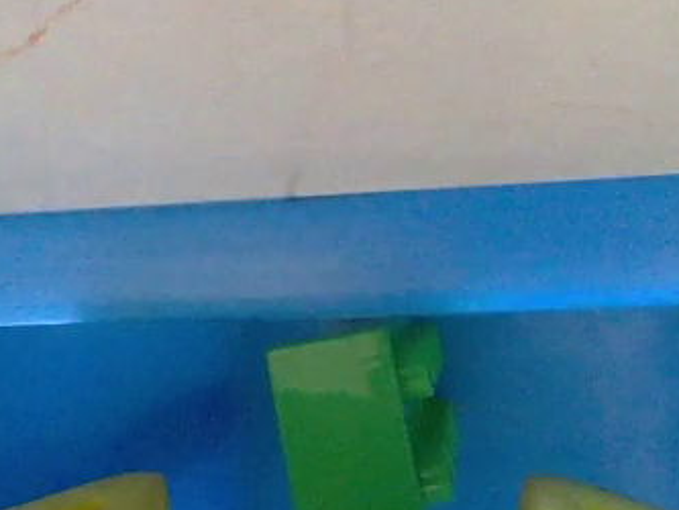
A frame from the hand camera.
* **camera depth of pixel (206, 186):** 7.7in
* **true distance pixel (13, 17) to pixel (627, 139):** 6.2in
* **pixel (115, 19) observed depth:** 7.9in
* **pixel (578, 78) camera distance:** 7.2in
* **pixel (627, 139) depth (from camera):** 7.1in
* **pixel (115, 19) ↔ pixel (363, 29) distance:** 2.5in
